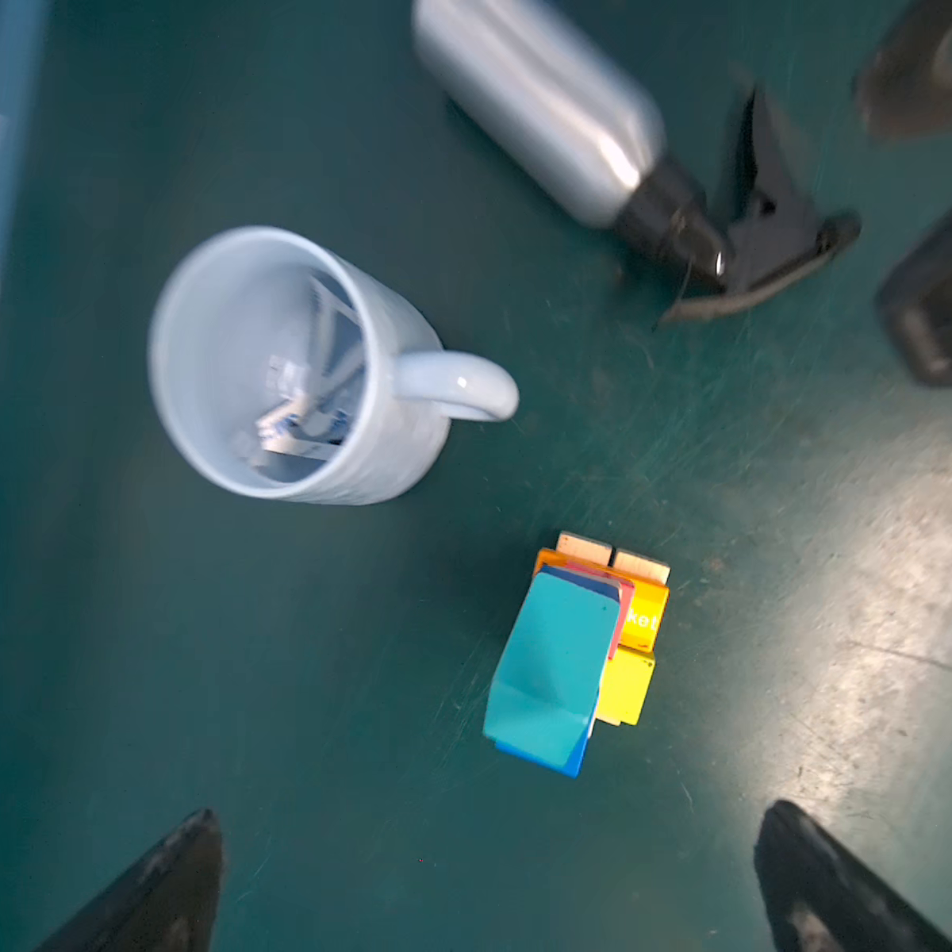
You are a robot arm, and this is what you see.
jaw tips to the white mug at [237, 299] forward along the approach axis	0.154 metres.
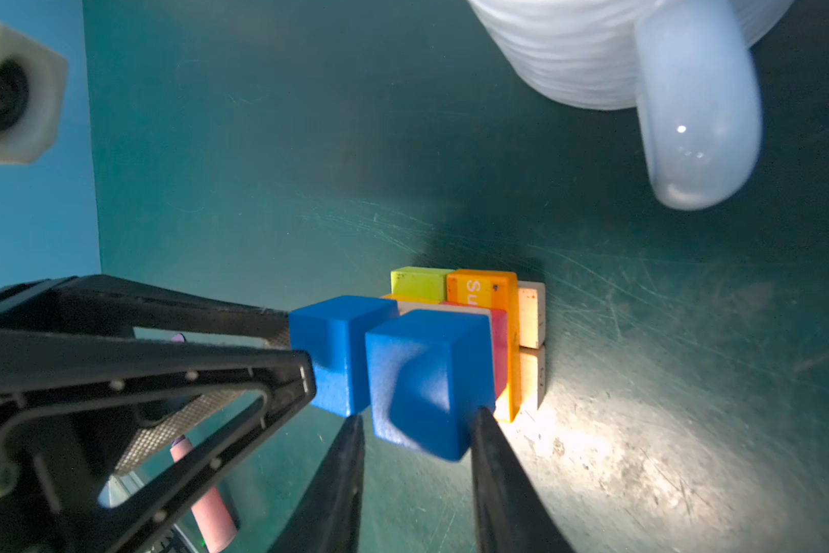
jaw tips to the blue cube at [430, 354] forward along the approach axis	0.005 metres.
